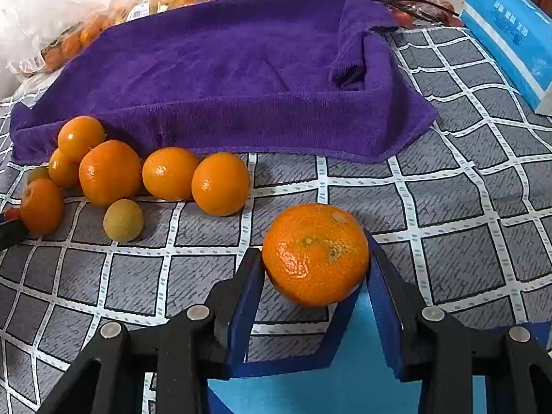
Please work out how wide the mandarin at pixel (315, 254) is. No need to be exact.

0.04 m

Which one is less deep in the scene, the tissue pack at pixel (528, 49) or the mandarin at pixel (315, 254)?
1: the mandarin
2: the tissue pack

1

